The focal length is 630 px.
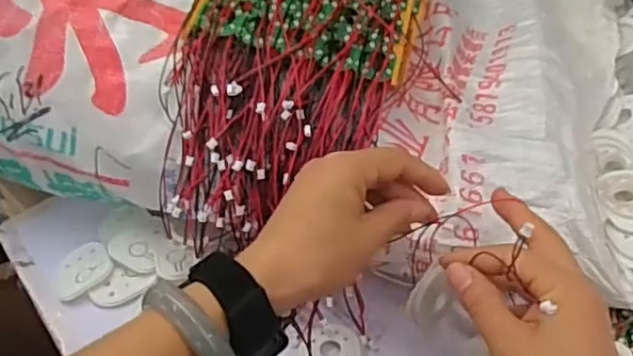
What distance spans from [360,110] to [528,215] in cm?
14.5

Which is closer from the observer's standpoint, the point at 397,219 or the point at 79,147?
the point at 397,219

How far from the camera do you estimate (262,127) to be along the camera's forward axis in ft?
1.495

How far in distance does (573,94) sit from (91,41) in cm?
38.9

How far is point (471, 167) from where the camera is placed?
1.509ft

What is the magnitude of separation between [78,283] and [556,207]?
387 mm

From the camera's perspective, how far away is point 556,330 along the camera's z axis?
32.4cm

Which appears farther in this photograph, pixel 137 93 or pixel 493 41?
pixel 493 41

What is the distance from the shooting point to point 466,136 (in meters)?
0.469

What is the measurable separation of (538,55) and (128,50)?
1.099 ft

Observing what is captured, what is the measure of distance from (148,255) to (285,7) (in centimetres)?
23.8

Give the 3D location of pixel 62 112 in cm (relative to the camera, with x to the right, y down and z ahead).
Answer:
(-20.4, -5.3, 50.2)

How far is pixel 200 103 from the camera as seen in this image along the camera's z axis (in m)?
0.467

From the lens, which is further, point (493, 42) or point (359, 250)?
point (493, 42)

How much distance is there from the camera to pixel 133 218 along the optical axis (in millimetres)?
580

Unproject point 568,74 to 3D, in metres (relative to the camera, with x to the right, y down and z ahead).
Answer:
(0.209, -0.086, 0.513)

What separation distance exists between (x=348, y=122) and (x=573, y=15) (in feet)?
0.877

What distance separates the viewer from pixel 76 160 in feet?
1.676

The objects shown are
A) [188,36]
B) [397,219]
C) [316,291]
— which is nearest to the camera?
[316,291]

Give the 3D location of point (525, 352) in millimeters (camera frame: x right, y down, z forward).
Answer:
(107, 89, 326)

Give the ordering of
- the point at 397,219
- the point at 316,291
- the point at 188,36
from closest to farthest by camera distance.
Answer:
1. the point at 316,291
2. the point at 397,219
3. the point at 188,36

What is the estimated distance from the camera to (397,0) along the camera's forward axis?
20.57 inches

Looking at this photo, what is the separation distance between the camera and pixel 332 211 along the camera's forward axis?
1.105 ft
